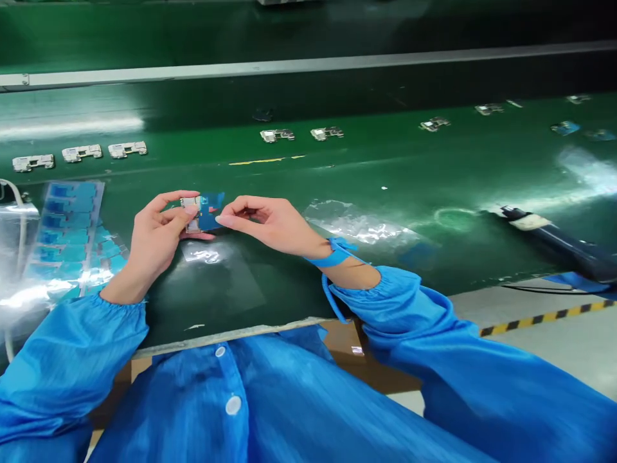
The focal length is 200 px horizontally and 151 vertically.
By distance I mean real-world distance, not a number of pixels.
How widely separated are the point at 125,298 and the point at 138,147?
354 mm

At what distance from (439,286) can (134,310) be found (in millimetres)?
512

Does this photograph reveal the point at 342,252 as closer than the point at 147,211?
No

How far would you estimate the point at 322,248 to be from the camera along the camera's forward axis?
27.4 centimetres

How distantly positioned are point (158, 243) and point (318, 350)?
18.30 inches

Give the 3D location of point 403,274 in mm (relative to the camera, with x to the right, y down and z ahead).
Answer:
(118, 78, 363)

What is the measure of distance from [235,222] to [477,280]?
49.4 cm

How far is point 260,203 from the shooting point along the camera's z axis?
0.243 meters

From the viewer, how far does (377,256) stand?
1.455 ft

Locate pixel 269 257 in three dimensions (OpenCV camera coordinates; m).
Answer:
(-0.062, 0.059, 0.346)

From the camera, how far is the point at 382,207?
1.588ft

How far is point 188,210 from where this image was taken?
23.2 centimetres

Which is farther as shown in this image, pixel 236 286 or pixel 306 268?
pixel 306 268

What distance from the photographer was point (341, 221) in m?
0.429

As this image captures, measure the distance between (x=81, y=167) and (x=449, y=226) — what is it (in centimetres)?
70.9

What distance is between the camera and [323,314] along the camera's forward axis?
36.1 centimetres

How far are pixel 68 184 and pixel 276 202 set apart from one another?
0.350 meters

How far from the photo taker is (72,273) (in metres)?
0.187

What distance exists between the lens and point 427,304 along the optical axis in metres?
0.347

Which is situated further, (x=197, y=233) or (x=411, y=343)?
(x=411, y=343)

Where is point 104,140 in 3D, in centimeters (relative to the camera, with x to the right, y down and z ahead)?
(-35.7, -23.4, 25.8)
